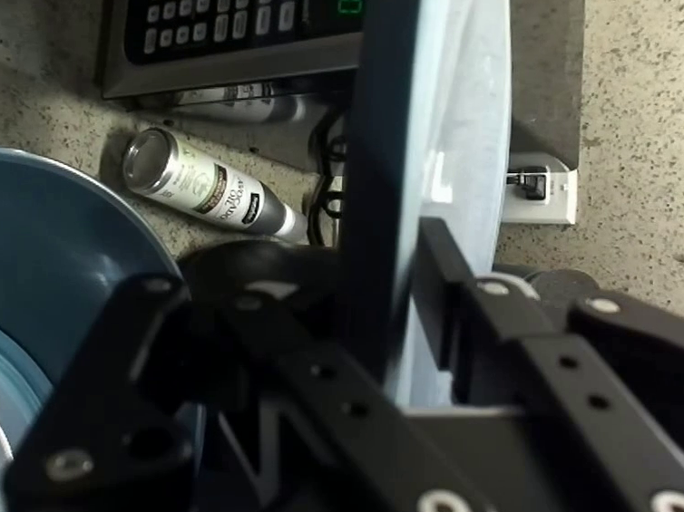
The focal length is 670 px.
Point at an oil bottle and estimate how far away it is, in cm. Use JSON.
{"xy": [215, 185], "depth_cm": 52.5}
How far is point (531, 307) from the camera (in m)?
0.121
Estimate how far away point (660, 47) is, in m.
0.607
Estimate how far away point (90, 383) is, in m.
0.099
